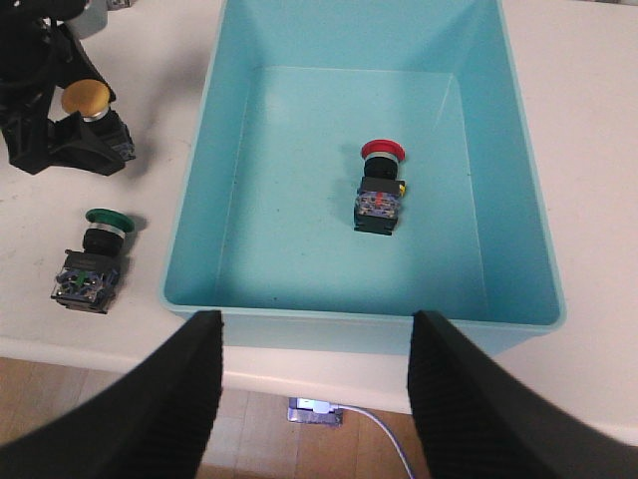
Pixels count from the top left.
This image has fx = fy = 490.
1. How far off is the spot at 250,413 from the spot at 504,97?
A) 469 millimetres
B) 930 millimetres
B
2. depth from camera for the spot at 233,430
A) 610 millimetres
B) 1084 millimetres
B
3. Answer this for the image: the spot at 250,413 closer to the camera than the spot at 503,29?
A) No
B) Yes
A
